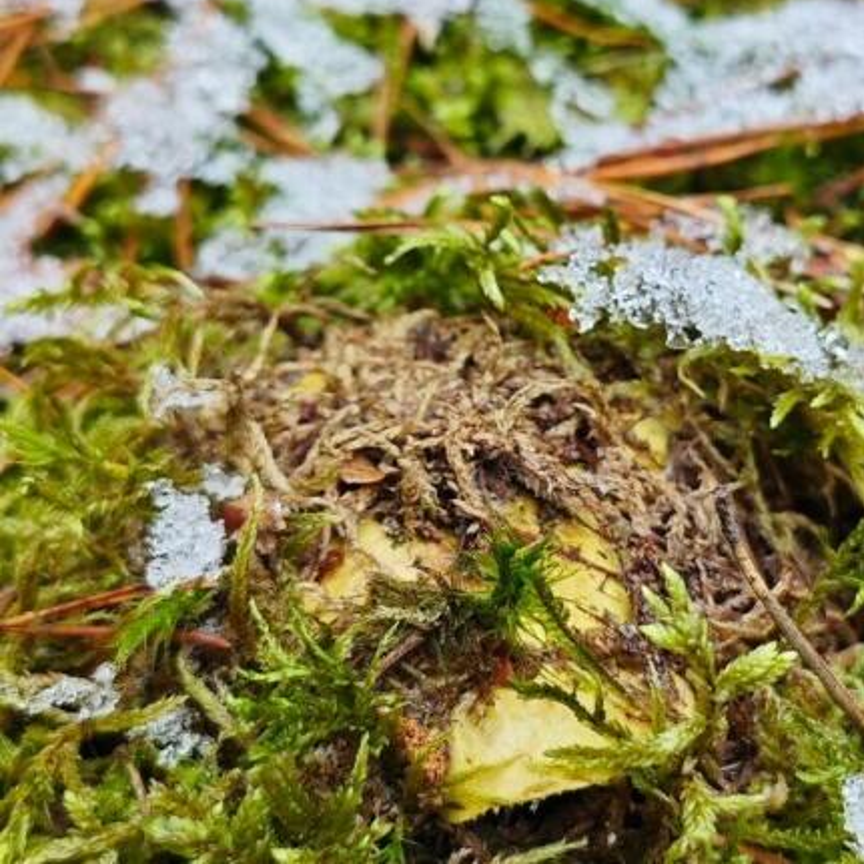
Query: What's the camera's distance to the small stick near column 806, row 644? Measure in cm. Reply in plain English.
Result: Roughly 23.6 cm from the viewpoint.
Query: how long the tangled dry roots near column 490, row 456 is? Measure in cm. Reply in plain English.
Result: My estimate is 9.2 cm.
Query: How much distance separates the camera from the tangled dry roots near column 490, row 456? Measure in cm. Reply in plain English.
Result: The camera is 23.7 cm from the tangled dry roots near column 490, row 456.
